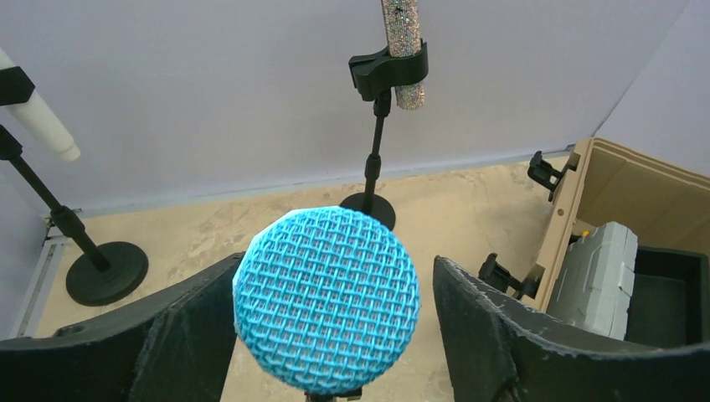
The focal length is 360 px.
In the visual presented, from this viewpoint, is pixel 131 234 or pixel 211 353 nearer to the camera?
pixel 211 353

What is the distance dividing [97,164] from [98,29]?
0.765 feet

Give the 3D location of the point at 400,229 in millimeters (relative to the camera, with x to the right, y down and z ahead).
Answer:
(73, 46, 664)

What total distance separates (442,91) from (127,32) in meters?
0.500

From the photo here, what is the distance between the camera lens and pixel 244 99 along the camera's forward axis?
22.79 inches

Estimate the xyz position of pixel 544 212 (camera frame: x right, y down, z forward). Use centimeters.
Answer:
(37.0, 1.6, 72.0)

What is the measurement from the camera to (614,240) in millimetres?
481

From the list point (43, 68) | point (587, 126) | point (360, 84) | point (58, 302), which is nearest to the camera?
point (360, 84)

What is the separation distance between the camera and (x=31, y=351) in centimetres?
4.9

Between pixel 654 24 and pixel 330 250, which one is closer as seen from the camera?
pixel 330 250

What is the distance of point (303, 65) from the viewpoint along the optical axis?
1.845 ft

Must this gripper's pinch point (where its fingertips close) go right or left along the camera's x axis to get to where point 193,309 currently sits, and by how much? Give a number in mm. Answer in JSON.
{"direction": "left", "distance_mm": 36}

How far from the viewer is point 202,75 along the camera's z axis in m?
0.535

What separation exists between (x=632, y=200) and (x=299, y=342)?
712 millimetres

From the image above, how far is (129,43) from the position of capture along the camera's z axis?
480 mm

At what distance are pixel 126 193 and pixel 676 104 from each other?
1063 millimetres

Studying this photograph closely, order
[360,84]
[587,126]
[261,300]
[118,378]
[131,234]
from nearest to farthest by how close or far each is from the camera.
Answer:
[118,378], [261,300], [360,84], [131,234], [587,126]

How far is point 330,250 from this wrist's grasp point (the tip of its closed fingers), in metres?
0.039

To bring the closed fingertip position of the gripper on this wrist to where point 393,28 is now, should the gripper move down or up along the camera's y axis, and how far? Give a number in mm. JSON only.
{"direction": "up", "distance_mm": 227}

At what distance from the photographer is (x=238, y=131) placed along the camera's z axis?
0.617 m

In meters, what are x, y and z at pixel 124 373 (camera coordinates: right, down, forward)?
(-0.045, 0.032, 0.067)

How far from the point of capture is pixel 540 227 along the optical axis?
0.693 m

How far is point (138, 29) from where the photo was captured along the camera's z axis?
47.1cm

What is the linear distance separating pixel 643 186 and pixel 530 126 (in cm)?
26.6

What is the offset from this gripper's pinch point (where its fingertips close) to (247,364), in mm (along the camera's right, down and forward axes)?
(-146, 193, 336)

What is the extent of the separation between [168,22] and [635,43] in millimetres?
828
